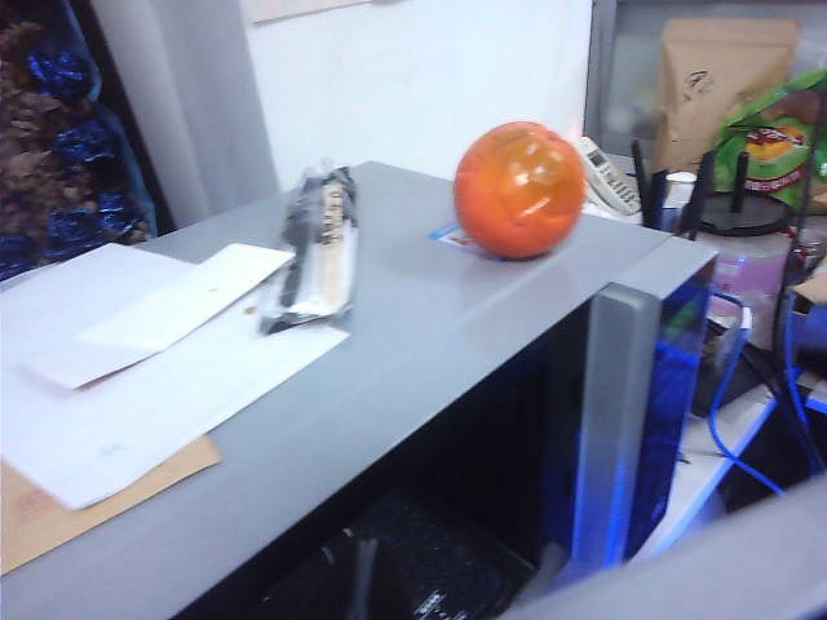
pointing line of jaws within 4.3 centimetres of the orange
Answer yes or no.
no
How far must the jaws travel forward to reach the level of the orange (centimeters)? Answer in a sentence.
The approach-axis offset between the TCP and the orange is 24.1 centimetres.
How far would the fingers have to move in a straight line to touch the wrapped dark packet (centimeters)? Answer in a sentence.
Distance from the claw tips to the wrapped dark packet is estimated at 29.1 centimetres.
